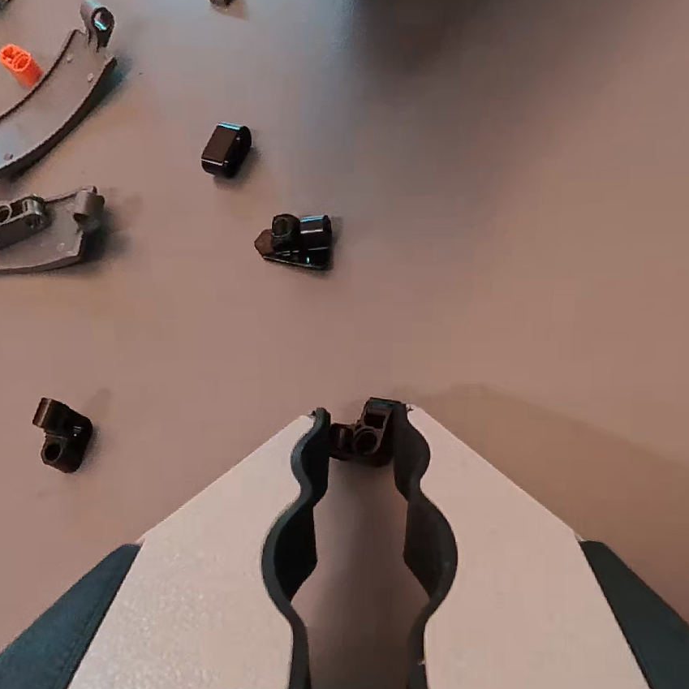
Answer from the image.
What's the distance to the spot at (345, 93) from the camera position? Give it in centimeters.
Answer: 20.5 cm
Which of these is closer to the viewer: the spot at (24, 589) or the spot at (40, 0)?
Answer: the spot at (24, 589)
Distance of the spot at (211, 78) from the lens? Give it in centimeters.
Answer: 22.3 cm
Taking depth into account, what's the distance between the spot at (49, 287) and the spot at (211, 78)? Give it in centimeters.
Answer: 8.1 cm
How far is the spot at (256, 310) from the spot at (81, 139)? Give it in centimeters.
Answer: 9.4 cm
